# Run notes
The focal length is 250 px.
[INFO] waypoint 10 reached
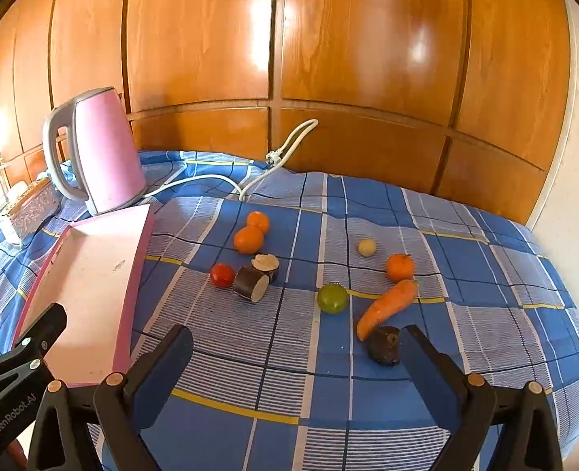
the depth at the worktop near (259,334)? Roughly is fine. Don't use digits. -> Twenty-three centimetres.
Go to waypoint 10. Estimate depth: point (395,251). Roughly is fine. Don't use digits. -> Thirty-five centimetres.
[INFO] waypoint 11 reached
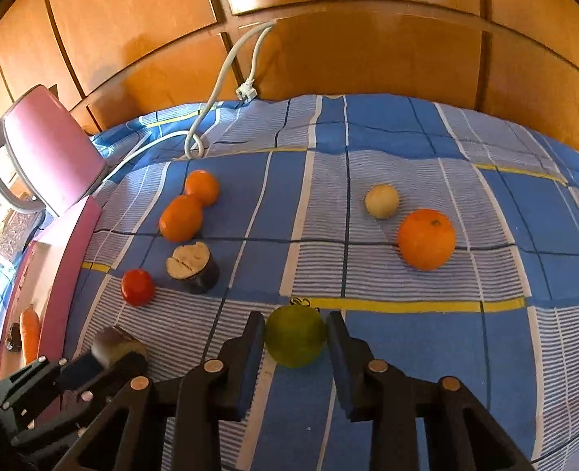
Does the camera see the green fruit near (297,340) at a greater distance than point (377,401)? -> Yes.
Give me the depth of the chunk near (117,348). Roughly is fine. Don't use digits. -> Eleven centimetres.
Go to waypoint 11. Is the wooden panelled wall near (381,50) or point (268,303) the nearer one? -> Point (268,303).
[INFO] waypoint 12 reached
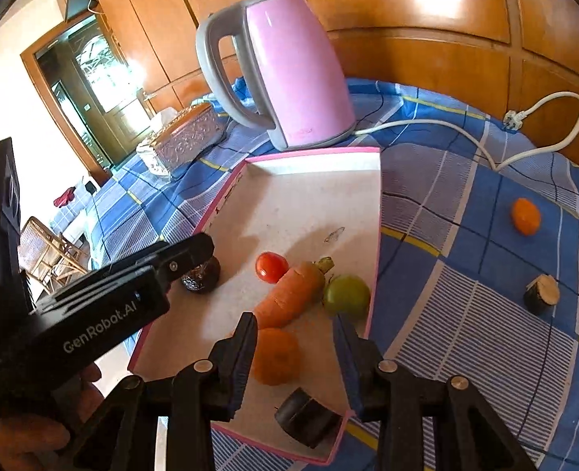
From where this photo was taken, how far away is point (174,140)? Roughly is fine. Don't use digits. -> Forty-three centimetres.
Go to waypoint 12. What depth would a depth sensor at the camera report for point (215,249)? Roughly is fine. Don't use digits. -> Twenty-seven centimetres.
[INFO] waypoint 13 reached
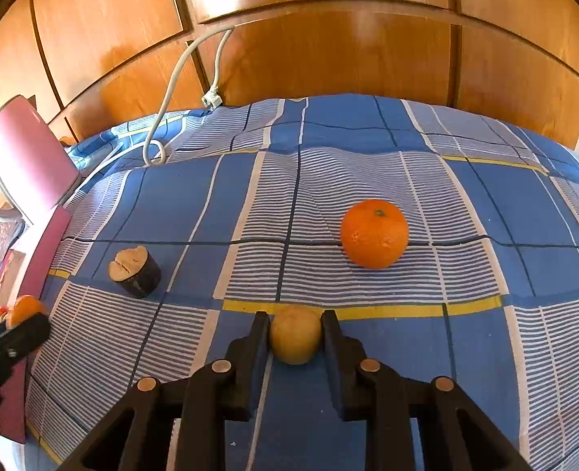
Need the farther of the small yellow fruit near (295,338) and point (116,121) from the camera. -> Point (116,121).
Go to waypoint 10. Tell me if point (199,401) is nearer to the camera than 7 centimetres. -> No.
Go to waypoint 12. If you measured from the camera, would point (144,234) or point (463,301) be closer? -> Point (463,301).
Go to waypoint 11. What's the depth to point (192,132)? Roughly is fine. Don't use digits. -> Twenty-three centimetres.
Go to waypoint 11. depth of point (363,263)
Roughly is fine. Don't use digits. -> Sixteen centimetres.
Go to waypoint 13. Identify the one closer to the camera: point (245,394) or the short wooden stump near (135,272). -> Point (245,394).
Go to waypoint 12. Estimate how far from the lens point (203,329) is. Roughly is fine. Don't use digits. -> Twenty-one centimetres.
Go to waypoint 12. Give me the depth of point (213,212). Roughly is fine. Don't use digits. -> Twenty-nine centimetres.
